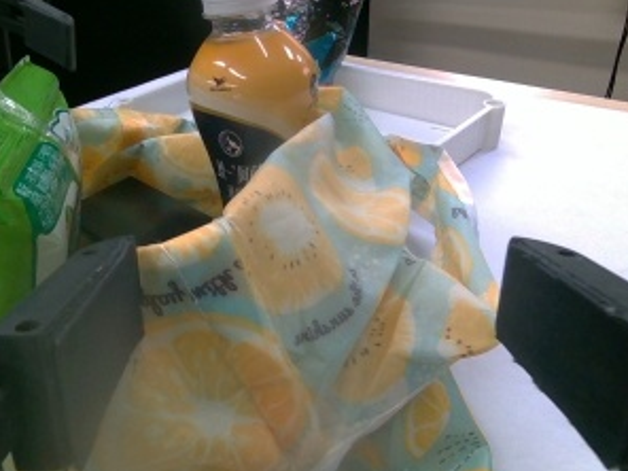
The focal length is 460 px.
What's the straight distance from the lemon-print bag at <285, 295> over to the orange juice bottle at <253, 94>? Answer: around 9.6 cm
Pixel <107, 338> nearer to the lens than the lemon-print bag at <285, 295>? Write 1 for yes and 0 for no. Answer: 1
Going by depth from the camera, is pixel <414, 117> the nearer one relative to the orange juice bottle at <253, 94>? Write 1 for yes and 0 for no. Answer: 0
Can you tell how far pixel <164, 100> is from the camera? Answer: around 49.1 cm
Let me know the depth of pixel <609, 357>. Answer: around 7.1 cm
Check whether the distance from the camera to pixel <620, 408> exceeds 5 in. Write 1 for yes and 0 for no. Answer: 0
